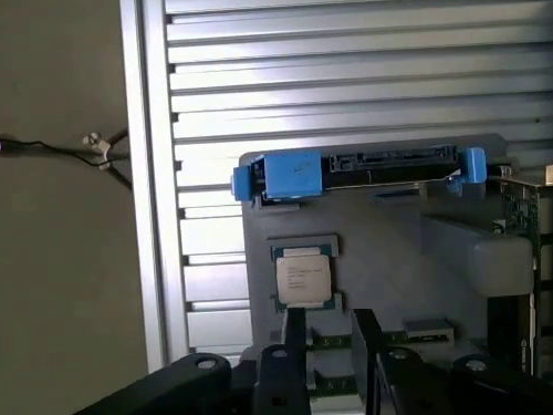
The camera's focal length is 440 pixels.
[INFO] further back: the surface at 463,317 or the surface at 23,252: the surface at 23,252
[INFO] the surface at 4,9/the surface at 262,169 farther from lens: the surface at 4,9
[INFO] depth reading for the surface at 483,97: 34.0 cm
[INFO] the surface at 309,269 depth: 33.4 cm
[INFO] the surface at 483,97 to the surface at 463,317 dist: 17.7 cm
